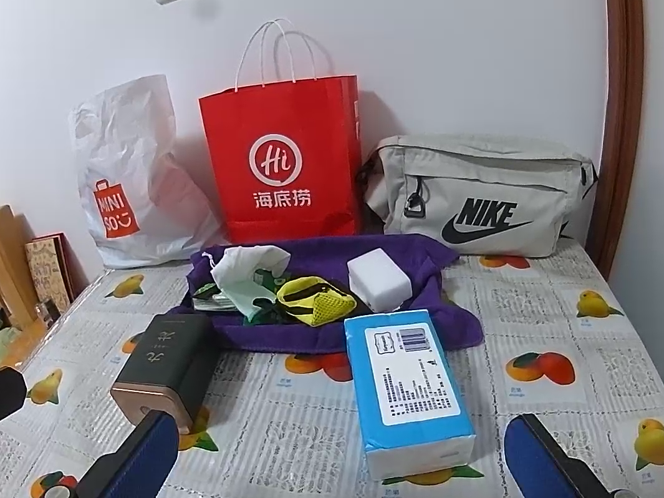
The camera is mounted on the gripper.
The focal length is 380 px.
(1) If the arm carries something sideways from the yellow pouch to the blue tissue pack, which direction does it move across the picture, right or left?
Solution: right
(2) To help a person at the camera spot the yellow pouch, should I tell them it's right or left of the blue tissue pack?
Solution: left
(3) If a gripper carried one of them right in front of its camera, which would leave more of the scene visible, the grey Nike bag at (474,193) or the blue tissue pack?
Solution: the blue tissue pack
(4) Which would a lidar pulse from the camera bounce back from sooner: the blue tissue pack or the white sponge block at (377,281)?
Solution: the blue tissue pack
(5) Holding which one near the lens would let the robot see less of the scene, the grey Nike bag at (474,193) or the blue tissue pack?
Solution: the grey Nike bag
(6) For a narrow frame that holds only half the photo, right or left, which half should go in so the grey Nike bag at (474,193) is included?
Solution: right
